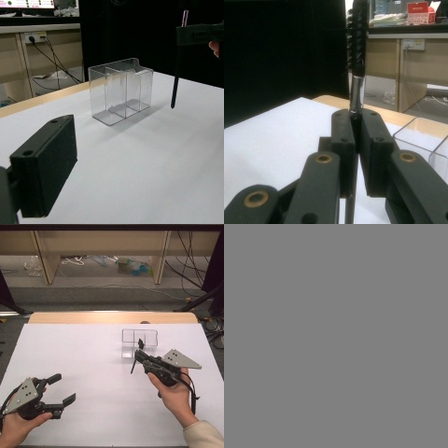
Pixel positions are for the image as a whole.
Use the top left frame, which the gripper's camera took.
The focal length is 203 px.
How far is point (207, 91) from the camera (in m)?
0.581
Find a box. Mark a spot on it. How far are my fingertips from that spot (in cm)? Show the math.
Where the fingertips would meet: at (152, 125), depth ≈ 11.4 cm
Box: at (121, 91), depth ≈ 37.4 cm
Forward = object depth - fingertip depth = 37.4 - 11.4 = 26.0 cm
Right of the fingertips ≈ -3.5 cm
Down from the fingertips ≈ -4.6 cm
Straight-line distance = sqrt(forward^2 + right^2 + down^2) = sqrt(26.0^2 + (-3.5)^2 + (-4.6)^2) = 26.6 cm
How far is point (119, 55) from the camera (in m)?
1.337
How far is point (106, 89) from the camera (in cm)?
35.8
